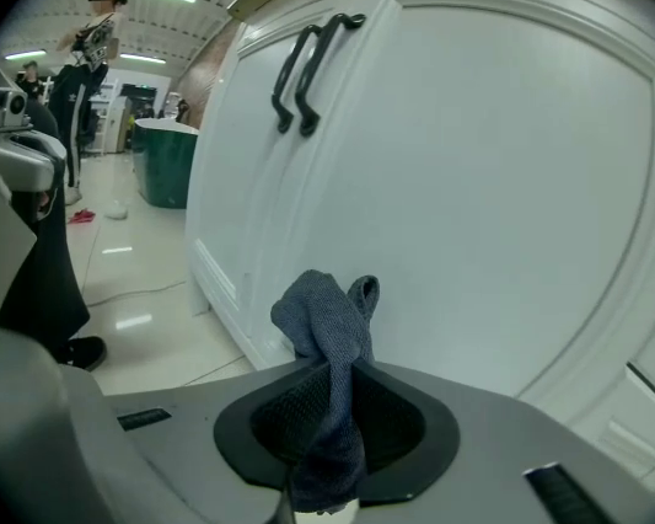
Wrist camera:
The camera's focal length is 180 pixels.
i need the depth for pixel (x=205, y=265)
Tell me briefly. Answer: Roughly 13.4 inches.
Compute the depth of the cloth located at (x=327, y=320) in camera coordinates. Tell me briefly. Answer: Approximately 4.0 inches.
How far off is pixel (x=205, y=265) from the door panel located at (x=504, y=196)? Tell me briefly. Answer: Around 17.1 inches.
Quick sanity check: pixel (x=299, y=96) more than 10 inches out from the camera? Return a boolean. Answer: false
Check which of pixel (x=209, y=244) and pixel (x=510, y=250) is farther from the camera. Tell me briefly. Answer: Farther: pixel (x=209, y=244)
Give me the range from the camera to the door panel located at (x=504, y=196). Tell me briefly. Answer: 2.9 inches.
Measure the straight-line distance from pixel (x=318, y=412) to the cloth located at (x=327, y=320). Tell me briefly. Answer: approx 2.0 inches
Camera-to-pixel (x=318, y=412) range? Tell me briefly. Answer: That's 3.2 inches.
